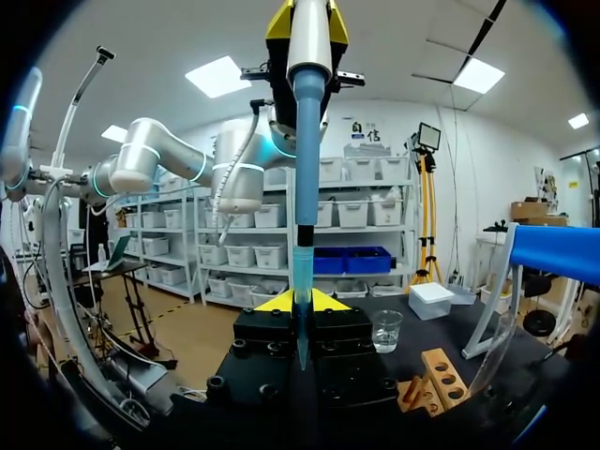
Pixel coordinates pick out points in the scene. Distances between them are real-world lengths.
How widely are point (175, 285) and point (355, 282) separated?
2426 mm

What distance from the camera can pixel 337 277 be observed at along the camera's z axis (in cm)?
213.6

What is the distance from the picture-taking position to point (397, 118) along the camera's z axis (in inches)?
85.07

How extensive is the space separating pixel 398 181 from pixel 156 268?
11.033ft

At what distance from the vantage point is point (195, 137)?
2727mm

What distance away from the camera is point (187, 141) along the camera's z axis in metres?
2.76

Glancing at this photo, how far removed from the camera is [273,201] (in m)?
2.32

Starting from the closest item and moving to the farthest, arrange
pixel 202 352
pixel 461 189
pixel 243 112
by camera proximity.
pixel 202 352
pixel 461 189
pixel 243 112

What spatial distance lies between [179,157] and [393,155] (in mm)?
2330

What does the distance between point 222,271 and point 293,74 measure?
268.6cm

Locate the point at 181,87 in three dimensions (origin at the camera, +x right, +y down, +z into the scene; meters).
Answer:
(-1.502, -1.606, 1.668)

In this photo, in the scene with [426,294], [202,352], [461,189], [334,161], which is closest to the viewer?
[426,294]

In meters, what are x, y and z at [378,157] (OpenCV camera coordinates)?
(0.707, -0.581, 1.734)

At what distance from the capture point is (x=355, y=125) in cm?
226.6

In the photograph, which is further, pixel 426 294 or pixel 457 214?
pixel 457 214

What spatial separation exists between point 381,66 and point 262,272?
8.352 ft

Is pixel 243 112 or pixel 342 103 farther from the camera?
pixel 243 112

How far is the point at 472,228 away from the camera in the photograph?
6.454 feet

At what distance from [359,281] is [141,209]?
3.36 meters

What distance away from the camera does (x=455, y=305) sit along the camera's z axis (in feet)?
1.46

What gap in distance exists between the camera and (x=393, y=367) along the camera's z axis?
0.27 meters

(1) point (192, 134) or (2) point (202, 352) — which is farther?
(1) point (192, 134)

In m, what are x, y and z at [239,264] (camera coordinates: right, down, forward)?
(-0.688, 0.489, 1.991)
